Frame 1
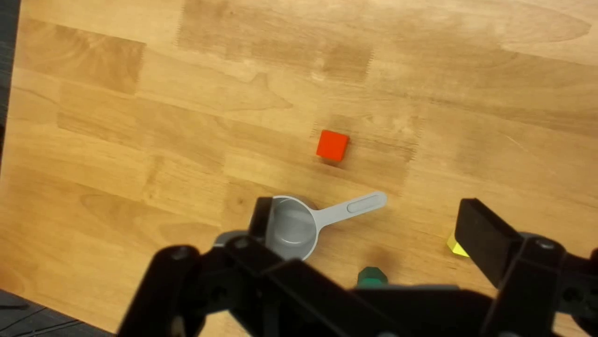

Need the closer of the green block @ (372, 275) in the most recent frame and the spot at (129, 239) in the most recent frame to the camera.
the green block @ (372, 275) in the most recent frame
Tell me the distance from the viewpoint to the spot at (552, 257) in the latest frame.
4.3 in
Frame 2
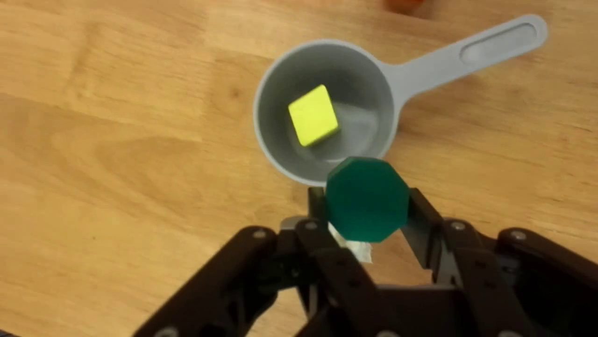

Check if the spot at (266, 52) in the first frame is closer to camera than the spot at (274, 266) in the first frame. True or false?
false
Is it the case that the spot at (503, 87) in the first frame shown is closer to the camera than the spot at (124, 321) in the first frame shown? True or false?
false
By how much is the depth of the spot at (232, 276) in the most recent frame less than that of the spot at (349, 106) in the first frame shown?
13.5 in
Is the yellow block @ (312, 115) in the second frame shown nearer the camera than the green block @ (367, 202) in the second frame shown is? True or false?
false
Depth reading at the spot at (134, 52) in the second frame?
11.3 in
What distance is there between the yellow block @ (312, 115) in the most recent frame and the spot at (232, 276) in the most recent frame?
5.8 in
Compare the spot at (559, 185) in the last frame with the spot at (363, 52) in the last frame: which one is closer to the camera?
the spot at (363, 52) in the last frame
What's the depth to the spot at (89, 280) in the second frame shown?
12.2 in
